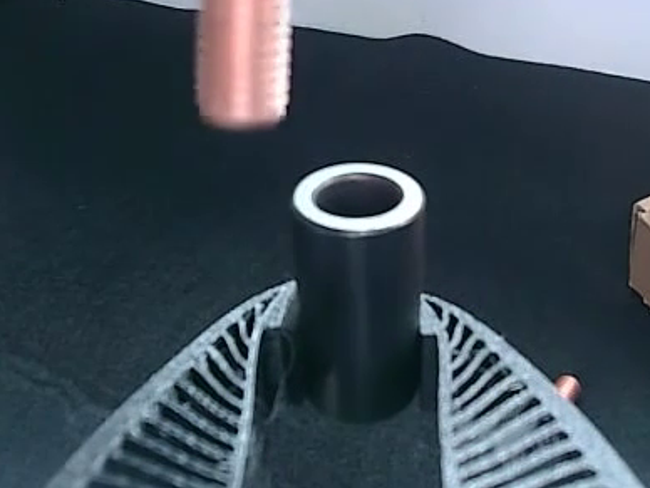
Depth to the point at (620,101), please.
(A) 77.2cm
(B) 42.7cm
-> (B) 42.7cm
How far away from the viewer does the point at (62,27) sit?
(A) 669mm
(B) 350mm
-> (A) 669mm
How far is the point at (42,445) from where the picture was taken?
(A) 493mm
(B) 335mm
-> (B) 335mm
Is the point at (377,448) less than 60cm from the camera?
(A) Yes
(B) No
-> (A) Yes
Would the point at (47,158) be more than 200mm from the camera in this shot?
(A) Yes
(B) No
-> (A) Yes
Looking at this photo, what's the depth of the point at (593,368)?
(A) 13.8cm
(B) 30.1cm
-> (B) 30.1cm
